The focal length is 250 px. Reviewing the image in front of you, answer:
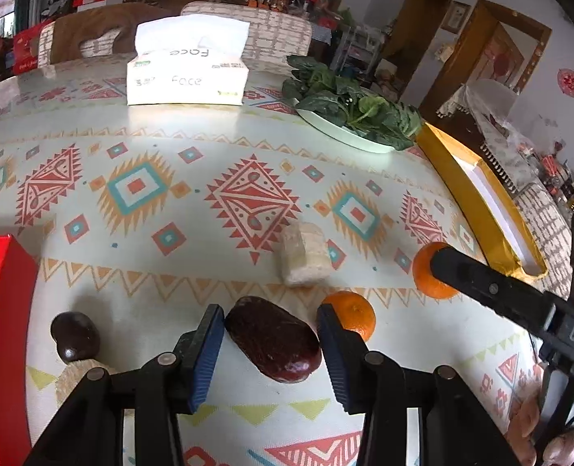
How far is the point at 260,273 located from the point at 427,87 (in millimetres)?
3022

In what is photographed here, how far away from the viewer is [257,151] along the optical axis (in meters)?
0.230

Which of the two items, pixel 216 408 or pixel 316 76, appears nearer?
pixel 216 408

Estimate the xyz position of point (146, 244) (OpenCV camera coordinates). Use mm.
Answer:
(-88, 7, 139)

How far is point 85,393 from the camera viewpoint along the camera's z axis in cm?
4.6

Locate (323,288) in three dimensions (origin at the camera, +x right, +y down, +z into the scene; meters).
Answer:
(0.024, 0.036, 0.161)

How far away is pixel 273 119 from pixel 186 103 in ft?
0.350

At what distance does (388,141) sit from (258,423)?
0.309 metres

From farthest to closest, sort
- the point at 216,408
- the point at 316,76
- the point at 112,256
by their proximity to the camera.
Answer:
the point at 316,76 > the point at 112,256 > the point at 216,408

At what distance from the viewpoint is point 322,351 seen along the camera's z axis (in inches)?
4.07

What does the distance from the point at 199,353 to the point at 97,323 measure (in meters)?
0.076

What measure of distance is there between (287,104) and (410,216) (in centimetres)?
22.2

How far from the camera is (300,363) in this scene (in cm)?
9.8

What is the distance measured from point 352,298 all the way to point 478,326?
0.593 feet

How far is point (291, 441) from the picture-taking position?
9.7 cm

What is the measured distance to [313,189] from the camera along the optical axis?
8.63 inches

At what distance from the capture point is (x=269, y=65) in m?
0.443

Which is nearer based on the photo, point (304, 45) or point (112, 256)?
point (112, 256)

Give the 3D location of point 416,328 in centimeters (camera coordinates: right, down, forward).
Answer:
(10.0, 7.1, 16.4)

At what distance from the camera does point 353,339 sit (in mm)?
92

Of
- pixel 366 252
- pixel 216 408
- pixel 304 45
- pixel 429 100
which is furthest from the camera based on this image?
pixel 429 100

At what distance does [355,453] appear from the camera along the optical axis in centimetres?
9.9
